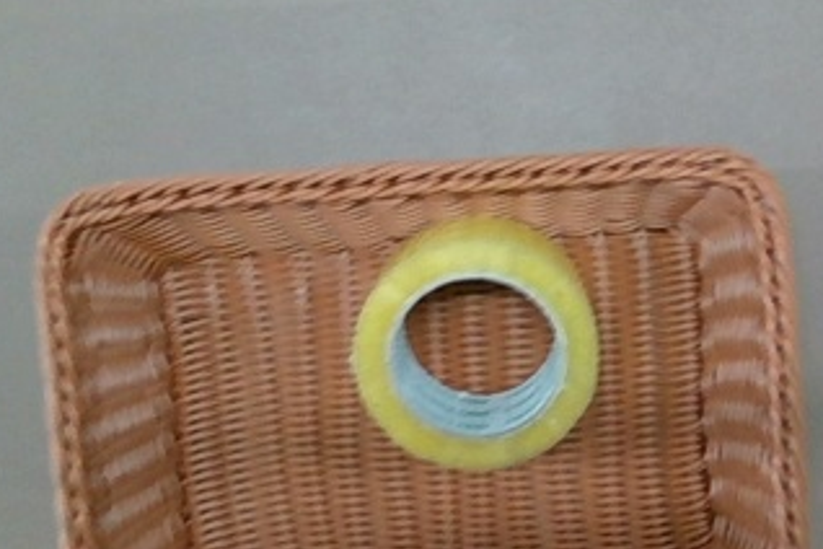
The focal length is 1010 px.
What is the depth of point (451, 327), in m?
0.483
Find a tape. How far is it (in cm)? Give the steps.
Position in the image: (438, 423)
Endpoints: (476, 218), (476, 470)
Apparent span = 470 - 218 = 252 px
True span ~ 11.4 cm
Distance from the camera = focal length * true span / apparent span = 1010 * 11.4 / 252 = 45.7 cm
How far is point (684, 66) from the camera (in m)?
0.480
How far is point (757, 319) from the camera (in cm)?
43.8
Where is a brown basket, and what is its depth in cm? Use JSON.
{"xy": [244, 514], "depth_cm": 49.2}
